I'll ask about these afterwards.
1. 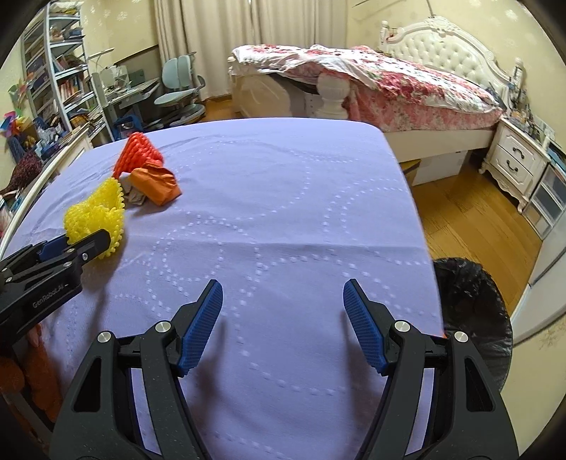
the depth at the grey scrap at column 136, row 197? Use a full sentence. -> The grey scrap at column 136, row 197 is at a depth of 20.6 centimeters.
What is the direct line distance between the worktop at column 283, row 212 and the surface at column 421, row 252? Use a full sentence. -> The estimated distance from the surface at column 421, row 252 to the worktop at column 283, row 212 is 11.7 centimeters.
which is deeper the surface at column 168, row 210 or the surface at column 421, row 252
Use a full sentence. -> In terms of distance to the camera, between the surface at column 168, row 210 and the surface at column 421, row 252 the larger belongs to the surface at column 168, row 210.
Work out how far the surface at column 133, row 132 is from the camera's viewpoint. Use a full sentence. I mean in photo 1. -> Relative to the camera, the surface at column 133, row 132 sits at a depth of 148.5 centimeters.
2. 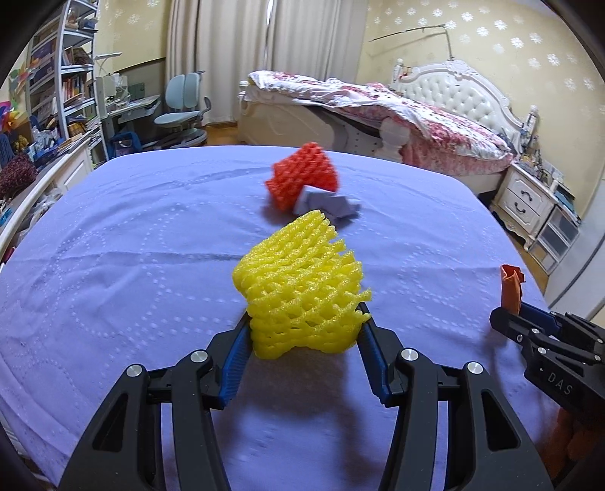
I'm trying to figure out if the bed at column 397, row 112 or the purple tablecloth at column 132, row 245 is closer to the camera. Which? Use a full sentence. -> Of the bed at column 397, row 112 and the purple tablecloth at column 132, row 245, the one in front from the camera's view is the purple tablecloth.
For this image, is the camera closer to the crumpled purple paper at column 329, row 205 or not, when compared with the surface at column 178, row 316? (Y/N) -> N
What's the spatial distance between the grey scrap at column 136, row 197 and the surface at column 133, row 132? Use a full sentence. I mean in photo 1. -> The distance from the grey scrap at column 136, row 197 to the surface at column 133, row 132 is 193.2 centimeters.
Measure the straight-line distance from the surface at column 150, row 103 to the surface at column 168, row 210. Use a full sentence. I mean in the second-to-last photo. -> As the crow flies, the surface at column 150, row 103 to the surface at column 168, row 210 is 277.7 centimeters.
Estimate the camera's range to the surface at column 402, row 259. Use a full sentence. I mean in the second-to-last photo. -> The z-distance from the camera to the surface at column 402, row 259 is 14.2 centimeters.
